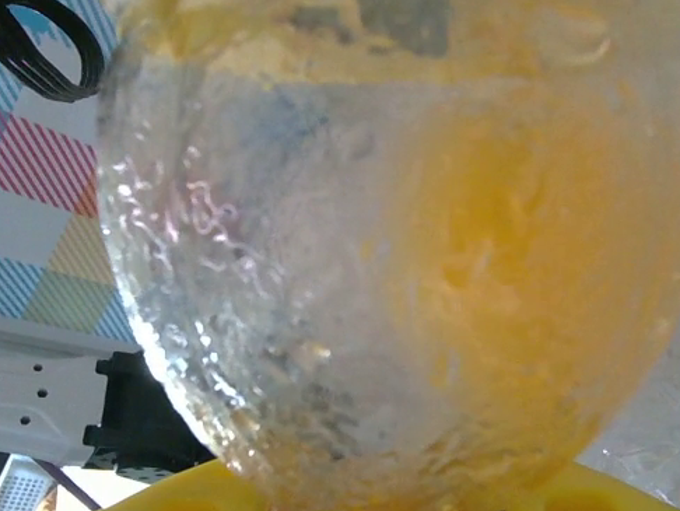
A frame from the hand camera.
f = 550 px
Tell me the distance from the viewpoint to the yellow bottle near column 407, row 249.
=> 5.2 cm
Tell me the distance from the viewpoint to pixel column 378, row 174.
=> 5.2 cm
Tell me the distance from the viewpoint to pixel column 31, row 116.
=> 56.2 cm
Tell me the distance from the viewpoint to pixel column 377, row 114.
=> 5.2 cm
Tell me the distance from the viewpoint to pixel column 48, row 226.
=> 63.5 cm
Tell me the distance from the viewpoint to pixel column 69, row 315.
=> 71.7 cm
